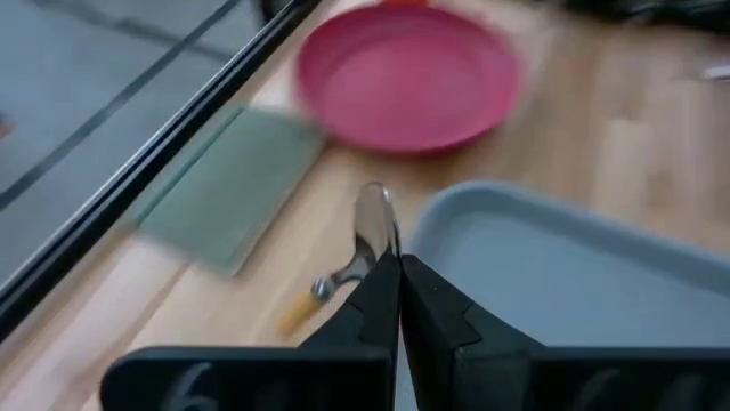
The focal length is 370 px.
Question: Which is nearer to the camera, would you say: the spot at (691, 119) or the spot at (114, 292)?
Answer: The spot at (114, 292) is closest.

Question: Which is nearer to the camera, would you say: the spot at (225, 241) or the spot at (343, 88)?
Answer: The spot at (225, 241) is closest.

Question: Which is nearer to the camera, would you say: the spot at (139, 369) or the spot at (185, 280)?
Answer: The spot at (139, 369) is closest.

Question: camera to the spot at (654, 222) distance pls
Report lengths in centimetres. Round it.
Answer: 33 centimetres.

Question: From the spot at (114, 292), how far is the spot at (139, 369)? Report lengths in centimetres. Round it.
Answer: Roughly 34 centimetres.

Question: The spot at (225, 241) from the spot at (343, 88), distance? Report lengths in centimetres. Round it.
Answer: That's roughly 22 centimetres.

